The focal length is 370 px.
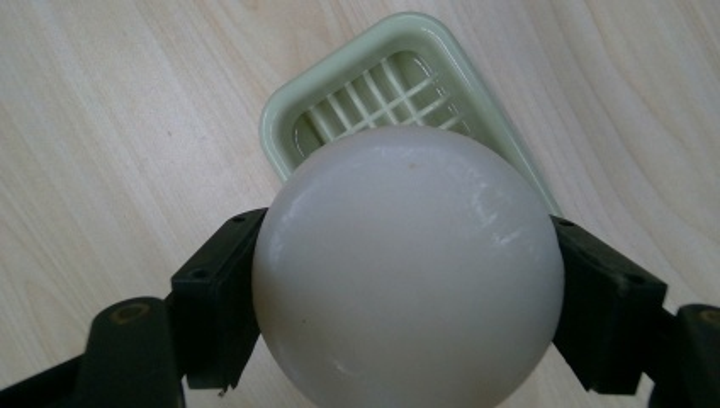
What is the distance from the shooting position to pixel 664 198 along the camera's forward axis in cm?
16.9

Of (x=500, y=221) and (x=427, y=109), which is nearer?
(x=500, y=221)

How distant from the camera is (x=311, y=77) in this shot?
0.461 ft

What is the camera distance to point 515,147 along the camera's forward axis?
141mm

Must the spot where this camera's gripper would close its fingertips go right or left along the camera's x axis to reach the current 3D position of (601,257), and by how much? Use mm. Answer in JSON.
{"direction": "right", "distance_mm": 39}

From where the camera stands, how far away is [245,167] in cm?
17.8

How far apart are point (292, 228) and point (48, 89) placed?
184 millimetres

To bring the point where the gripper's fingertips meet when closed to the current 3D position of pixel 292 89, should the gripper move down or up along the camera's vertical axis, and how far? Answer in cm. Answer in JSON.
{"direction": "up", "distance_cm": 5.0}

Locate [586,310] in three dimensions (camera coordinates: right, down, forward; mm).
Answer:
(45, 21, 73)

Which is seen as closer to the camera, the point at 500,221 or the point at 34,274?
the point at 500,221

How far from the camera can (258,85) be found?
174 mm

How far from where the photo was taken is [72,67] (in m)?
0.18

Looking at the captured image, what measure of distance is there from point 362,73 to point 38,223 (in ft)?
0.58

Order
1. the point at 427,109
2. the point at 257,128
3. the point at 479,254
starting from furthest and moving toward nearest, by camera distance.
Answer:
the point at 257,128 > the point at 427,109 > the point at 479,254

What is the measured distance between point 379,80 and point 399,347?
11.3cm

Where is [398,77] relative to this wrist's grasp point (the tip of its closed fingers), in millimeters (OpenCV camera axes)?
(7, -58, 39)

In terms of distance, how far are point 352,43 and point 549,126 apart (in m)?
0.10

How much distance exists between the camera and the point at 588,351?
72 millimetres

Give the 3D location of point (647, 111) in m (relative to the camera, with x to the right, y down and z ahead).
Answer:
(0.131, -0.042, 0.166)

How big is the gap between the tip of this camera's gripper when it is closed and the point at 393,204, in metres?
0.04

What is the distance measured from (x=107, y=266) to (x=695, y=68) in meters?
0.29

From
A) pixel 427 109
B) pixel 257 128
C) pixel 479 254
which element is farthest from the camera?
pixel 257 128

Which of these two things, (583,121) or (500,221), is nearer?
(500,221)

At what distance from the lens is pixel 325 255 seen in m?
0.07

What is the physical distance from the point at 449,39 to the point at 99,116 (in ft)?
0.55

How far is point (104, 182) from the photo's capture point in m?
0.18

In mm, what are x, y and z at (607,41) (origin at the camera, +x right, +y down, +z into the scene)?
(111, -73, 164)
